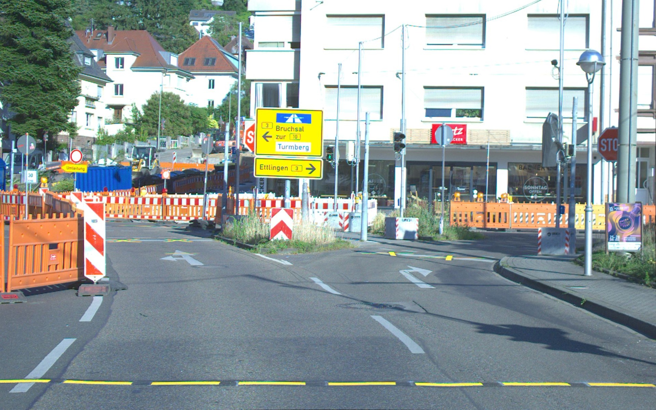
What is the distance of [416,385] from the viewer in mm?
9156

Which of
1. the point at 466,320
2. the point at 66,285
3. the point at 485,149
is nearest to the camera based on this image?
the point at 466,320

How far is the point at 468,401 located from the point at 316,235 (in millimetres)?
19395

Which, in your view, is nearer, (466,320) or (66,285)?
(466,320)

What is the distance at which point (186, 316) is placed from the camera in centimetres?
1358

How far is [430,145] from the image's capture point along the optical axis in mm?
47379

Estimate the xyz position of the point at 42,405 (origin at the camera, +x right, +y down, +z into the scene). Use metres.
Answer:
(-1.97, 1.41, 8.15)

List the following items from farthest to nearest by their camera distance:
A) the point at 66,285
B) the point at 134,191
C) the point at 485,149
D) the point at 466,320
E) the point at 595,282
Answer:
the point at 134,191
the point at 485,149
the point at 595,282
the point at 66,285
the point at 466,320

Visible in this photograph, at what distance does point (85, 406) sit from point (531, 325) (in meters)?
6.48

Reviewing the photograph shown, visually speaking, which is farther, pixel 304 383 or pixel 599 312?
pixel 599 312

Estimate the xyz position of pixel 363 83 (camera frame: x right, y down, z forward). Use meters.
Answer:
(1.59, -4.92, 49.42)

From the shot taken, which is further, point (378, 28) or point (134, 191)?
point (134, 191)

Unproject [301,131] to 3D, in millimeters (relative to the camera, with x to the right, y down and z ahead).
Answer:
(-609, -1707, 29110)

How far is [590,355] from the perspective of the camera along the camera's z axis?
1093 centimetres

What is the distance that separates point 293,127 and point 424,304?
46.5ft

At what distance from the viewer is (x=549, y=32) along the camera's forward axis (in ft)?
158

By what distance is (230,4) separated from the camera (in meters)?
43.6

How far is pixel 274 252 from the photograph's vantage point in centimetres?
2611

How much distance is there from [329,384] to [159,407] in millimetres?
1623

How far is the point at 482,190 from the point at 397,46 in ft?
22.9

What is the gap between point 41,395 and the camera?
847 cm

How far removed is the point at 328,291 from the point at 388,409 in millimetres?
9079

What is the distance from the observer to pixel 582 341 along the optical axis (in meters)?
11.9
